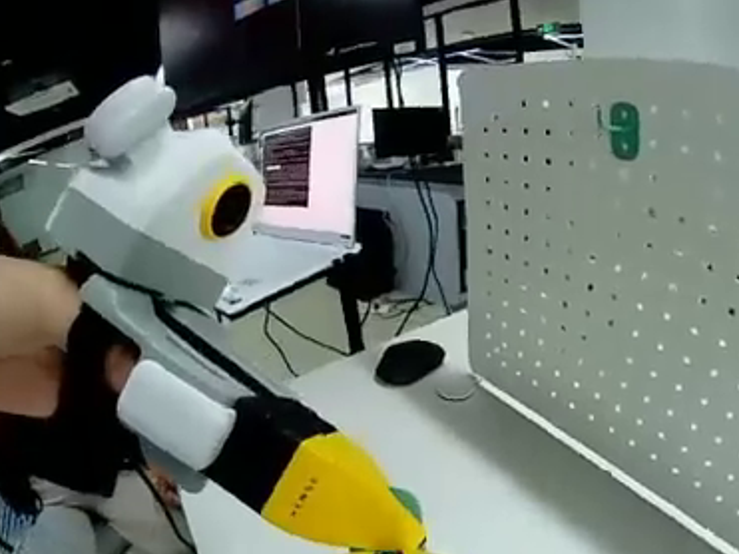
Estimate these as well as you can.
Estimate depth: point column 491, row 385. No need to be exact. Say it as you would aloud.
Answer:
five hundred five millimetres
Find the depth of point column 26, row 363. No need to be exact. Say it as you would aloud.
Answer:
one hundred twenty millimetres
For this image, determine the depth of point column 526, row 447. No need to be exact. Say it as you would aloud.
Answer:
three hundred ninety-five millimetres
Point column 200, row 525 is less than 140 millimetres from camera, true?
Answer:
no
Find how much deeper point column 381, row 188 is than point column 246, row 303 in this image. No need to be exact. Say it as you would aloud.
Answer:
two thousand one hundred ninety-two millimetres
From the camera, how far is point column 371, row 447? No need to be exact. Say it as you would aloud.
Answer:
four hundred twenty-nine millimetres
